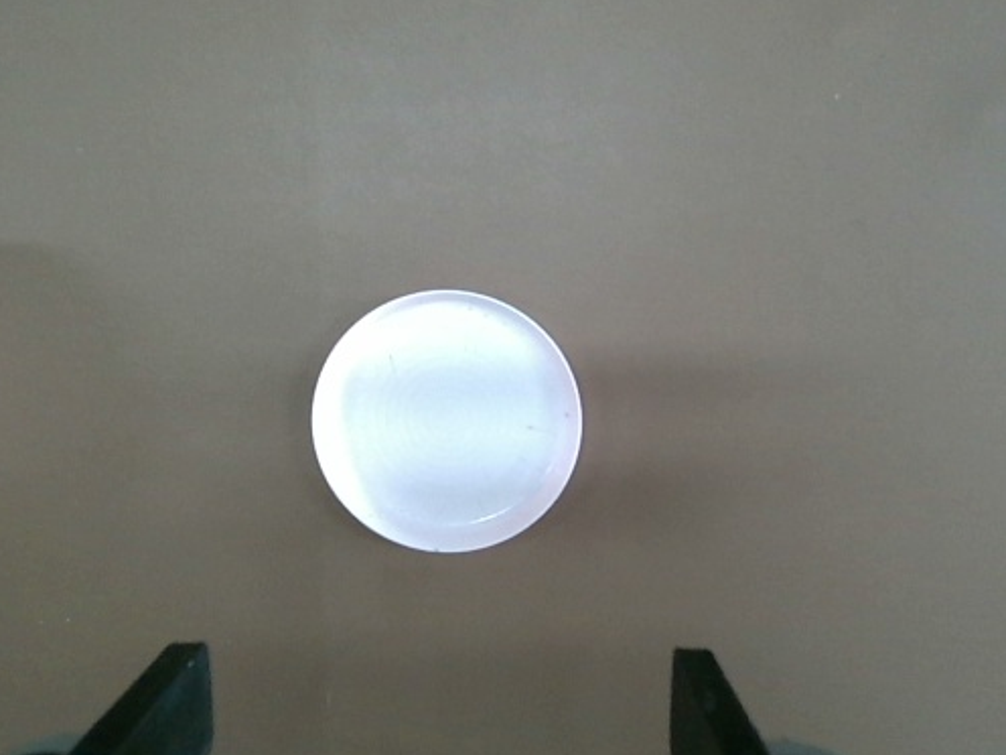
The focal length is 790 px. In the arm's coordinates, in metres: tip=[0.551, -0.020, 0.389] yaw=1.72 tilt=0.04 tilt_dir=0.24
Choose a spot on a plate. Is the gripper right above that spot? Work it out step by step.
Plate: pixel (445, 402)
Going straight down, the gripper lands at: (478, 382)
Gap right in the image ≈ -0.023 m
Gap up in the image ≈ -0.015 m
Image right, in the arm's axes = (cos(yaw), sin(yaw)) = (cos(1.72), sin(1.72)) = (-0.149, 0.989)
Image up, in the arm's axes = (-sin(yaw), cos(yaw)) = (-0.989, -0.149)
Move = gap right · image right + gap up · image up = -0.023 · (-0.149, 0.989) + (-0.015) · (-0.989, -0.149) = (0.018, -0.021) m
Goal = tip + move = (0.551, -0.020) + (0.018, -0.021) = (0.569, -0.041) m
Length of the move = √(0.018² + (-0.021)²) = 0.028 m
Lined up (within 0.02 m)? 0.028 ≥ 0.02, so no
